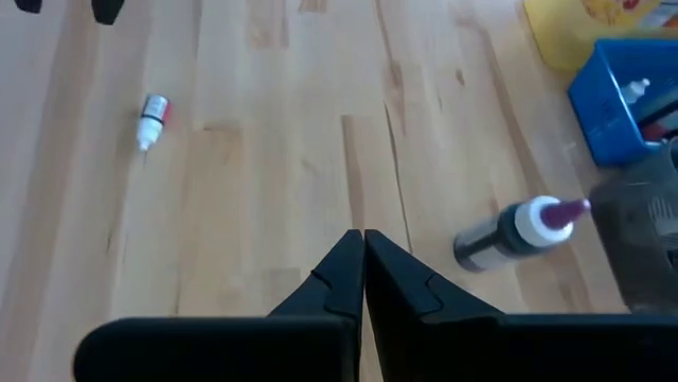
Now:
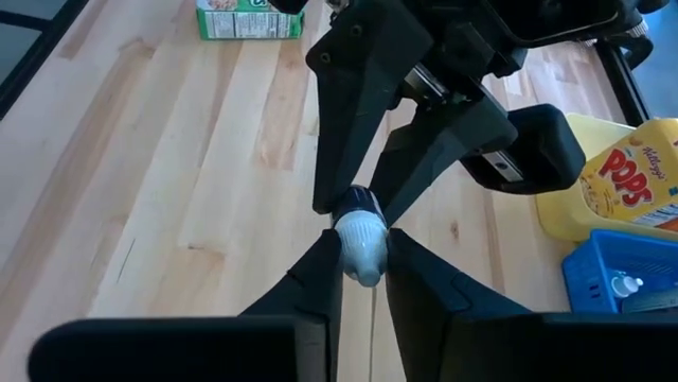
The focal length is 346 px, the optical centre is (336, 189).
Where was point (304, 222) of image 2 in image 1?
[312, 90]
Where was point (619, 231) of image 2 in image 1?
[623, 39]
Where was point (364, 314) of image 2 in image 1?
[387, 161]
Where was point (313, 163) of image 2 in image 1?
[307, 37]
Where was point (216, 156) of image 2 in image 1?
[209, 44]
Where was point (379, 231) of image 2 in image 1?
moved
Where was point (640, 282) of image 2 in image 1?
[647, 83]
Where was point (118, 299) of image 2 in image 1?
[150, 183]
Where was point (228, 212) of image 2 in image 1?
[234, 93]
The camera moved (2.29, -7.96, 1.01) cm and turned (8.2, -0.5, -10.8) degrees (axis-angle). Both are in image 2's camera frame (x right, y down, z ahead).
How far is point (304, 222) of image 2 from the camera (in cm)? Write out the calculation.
Match in image 1: (312, 90)
Lens distortion: small
Corrected for the turn = (312, 90) rotated by (-8.2, 0.5, 10.8) degrees = (330, 139)
Parallax in y = 139 - 222 = -83 px
Pixels from centre = 139 - 189 = -50 px
Depth = (focal length * move down - pixels from centre * move ahead) / parallax = (346 * (-7.96) - (-50) * 1.01) / (-83) = (-2754.16 - (-50.5)) / (-83) = -2703.66 / (-83) = 32.6 cm
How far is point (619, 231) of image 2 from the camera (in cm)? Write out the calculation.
Match in image 1: (623, 39)
Lens distortion: small
Corrected for the turn = (623, 39) rotated by (-8.2, 0.5, 10.8) degrees = (635, 147)
Parallax in y = 147 - 231 = -84 px
Pixels from centre = 147 - 189 = -42 px
Depth = (focal length * move down - pixels from centre * move ahead) / parallax = (346 * (-7.96) - (-42) * 1.01) / (-84) = (-2754.16 - (-42.42)) / (-84) = -2711.74 / (-84) = 32.3 cm
